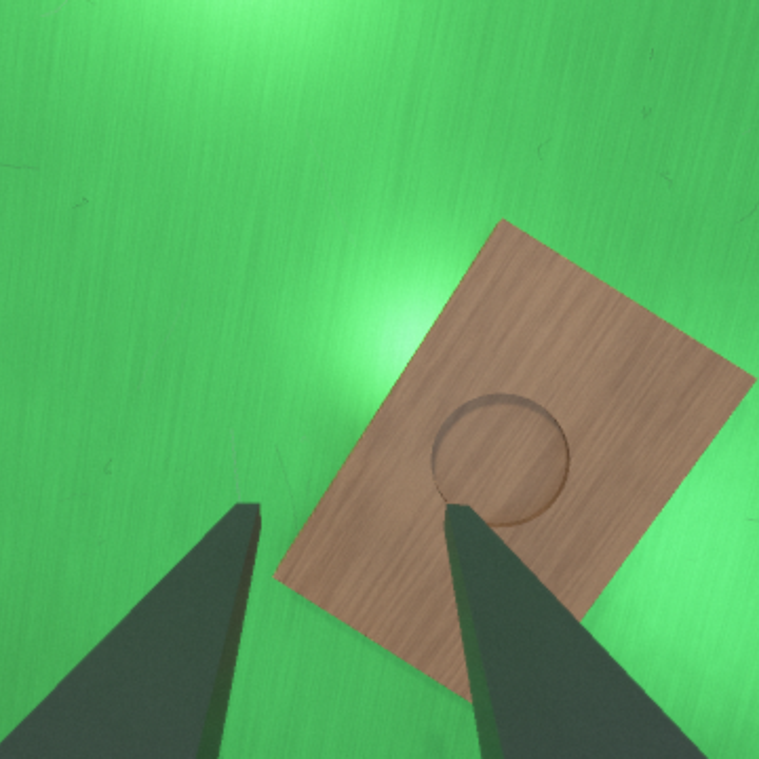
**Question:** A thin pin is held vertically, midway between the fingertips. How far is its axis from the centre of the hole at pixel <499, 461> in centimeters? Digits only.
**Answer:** 5

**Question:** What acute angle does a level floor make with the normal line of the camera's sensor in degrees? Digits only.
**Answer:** 84

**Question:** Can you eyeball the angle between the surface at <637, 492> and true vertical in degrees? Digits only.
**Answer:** 90

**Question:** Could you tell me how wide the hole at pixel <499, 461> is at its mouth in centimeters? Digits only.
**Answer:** 5

